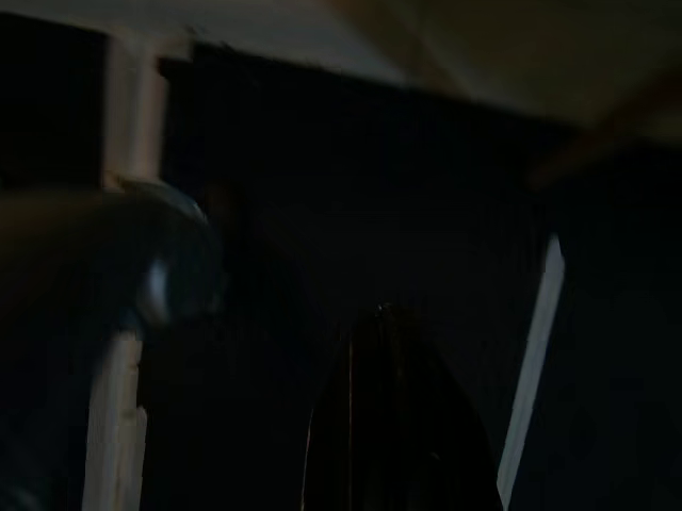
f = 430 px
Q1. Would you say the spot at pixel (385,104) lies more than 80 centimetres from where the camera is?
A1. No

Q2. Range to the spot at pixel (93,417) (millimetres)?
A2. 631 millimetres

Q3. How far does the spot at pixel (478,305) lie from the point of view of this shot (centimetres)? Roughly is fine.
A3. 66 centimetres

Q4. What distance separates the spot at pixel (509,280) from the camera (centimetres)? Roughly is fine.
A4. 66 centimetres

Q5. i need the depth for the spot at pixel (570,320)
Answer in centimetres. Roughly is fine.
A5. 68 centimetres

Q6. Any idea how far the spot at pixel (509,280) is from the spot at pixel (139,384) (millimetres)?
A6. 582 millimetres

